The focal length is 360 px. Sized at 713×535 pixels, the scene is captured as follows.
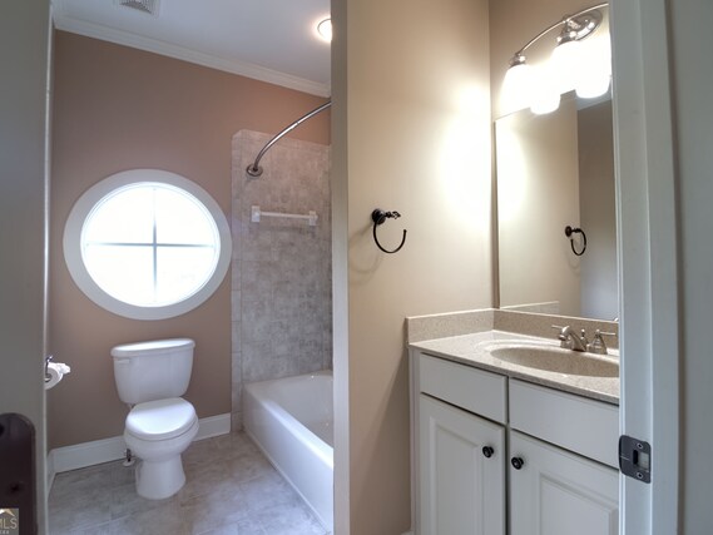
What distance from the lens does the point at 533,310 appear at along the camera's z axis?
1773 mm

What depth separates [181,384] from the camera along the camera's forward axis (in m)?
2.33

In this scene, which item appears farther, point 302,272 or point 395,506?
point 302,272

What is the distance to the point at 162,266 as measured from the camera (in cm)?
265

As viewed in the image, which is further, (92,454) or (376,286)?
(92,454)

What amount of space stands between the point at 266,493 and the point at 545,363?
1.64m

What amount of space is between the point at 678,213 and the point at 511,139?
58.8 inches

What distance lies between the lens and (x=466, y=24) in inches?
72.0

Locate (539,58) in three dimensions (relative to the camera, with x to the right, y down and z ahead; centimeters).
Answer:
(85, -98, 171)

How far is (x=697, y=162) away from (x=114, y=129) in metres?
2.82

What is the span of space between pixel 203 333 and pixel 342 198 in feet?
5.75

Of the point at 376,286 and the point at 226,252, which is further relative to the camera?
the point at 226,252

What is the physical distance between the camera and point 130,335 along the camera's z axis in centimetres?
232

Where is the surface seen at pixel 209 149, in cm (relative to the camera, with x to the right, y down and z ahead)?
(-110, -88, 260)

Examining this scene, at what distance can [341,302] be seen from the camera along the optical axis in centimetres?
143

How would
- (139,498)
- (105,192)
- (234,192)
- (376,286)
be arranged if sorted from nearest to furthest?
(376,286) < (139,498) < (105,192) < (234,192)

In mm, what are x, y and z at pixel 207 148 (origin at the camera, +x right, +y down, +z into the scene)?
(-1113, -884, 2586)

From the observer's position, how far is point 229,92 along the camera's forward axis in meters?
2.68

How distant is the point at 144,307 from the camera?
2361mm

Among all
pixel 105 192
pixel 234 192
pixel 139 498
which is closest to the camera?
pixel 139 498

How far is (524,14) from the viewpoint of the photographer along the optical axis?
1.76m

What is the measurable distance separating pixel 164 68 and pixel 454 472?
298 cm

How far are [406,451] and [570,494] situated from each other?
662 mm
